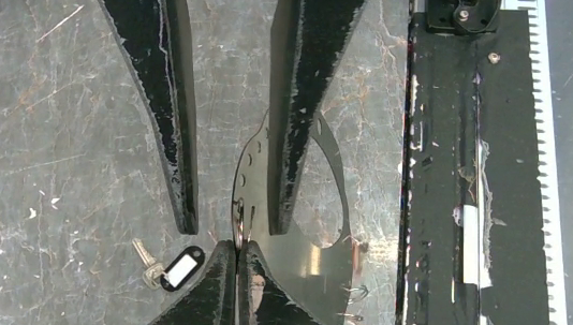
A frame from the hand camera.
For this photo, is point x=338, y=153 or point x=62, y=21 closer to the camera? point x=338, y=153
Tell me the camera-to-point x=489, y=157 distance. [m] 0.442
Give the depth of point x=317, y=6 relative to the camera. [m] 0.101
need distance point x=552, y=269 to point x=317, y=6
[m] 0.388
